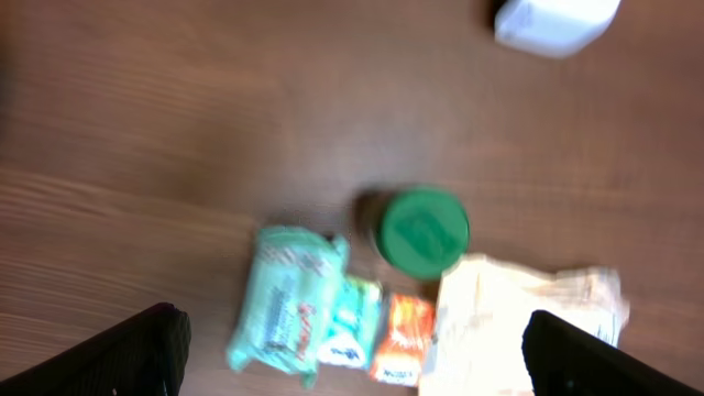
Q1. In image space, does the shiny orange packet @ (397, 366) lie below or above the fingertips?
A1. In the photo, the shiny orange packet @ (397, 366) is below the fingertips.

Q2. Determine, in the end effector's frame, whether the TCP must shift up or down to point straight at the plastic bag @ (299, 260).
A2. You'd move down.

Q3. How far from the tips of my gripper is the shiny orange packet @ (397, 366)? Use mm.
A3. My estimate: 247 mm.

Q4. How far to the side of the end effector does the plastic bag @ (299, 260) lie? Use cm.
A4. Maybe 4.3 cm to the left.

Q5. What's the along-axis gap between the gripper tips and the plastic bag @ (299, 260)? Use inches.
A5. 6.6 in.

